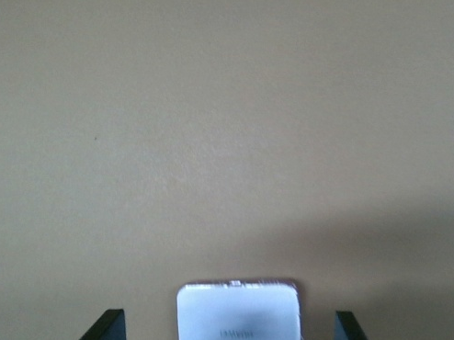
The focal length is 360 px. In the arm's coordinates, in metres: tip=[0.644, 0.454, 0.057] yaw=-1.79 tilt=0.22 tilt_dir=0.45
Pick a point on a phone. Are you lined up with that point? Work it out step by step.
Phone: at (239, 326)
Going straight down, the gripper lands at: (249, 295)
Offset right in the picture ≈ -0.005 m
Offset up in the picture ≈ -0.019 m
Picture right, in the arm's axes = (cos(yaw), sin(yaw)) = (cos(-1.79), sin(-1.79)) = (-0.217, -0.976)
Picture up, in the arm's axes = (-sin(yaw), cos(yaw)) = (0.976, -0.217)
Move = offset right × picture right + offset up × picture up = -0.005 × (-0.217, -0.976) + (-0.019) × (0.976, -0.217) = (-0.017, 0.009) m
Target = tip + move = (0.644, 0.454) + (-0.017, 0.009) = (0.627, 0.463) m
Length of the move = √((-0.017)² + 0.009²) = 0.019 m
Lined up (within 0.02 m)? 0.019 < 0.02, so yes
